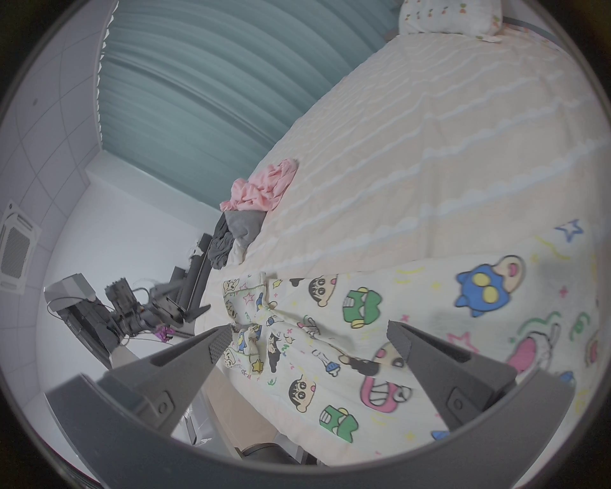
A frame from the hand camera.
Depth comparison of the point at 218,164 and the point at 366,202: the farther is the point at 218,164.
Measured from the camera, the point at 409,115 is 0.7 feet away.
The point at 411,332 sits 0.2 feet from the camera.
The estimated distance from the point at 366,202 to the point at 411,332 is 0.6 feet.
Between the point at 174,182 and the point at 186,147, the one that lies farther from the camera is the point at 174,182.
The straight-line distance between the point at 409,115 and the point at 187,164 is 7.9 feet.
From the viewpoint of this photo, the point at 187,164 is 5.6 feet away.
